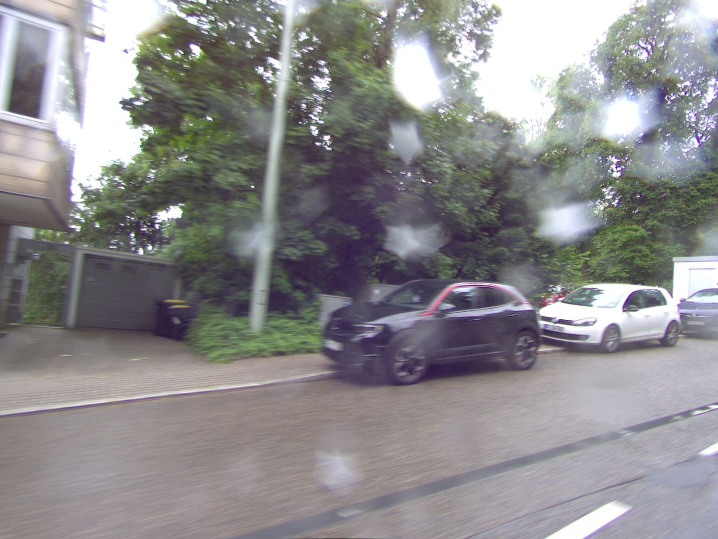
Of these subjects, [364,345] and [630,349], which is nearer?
[364,345]

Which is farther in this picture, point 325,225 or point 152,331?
point 152,331

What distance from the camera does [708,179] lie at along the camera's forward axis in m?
31.6

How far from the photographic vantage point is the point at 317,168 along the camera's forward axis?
30.6ft

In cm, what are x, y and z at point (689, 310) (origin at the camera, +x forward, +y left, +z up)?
(1378, -994, -119)

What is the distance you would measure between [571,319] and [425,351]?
5303 mm

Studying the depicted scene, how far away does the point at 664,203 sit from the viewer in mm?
32309

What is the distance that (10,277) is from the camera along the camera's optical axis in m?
11.7

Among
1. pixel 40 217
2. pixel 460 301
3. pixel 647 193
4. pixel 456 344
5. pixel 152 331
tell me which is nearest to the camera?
pixel 456 344

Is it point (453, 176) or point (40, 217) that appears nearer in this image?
point (40, 217)

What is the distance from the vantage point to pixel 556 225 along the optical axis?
13.4m

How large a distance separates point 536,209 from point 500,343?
23.4 ft

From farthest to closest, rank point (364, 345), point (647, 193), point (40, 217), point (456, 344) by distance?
point (647, 193) > point (40, 217) > point (456, 344) > point (364, 345)

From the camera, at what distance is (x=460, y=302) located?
7959 millimetres

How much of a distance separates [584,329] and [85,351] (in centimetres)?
1077

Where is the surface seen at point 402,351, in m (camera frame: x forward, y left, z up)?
(6.63, -0.64, -1.18)

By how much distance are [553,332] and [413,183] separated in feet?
15.4

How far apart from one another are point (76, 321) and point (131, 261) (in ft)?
7.45

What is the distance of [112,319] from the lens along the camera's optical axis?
13.1 meters

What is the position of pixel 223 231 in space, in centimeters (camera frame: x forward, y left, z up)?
(880, 274, 74)

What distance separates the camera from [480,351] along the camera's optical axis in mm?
7523

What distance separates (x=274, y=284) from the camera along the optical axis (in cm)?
965

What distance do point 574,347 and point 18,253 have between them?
48.0ft
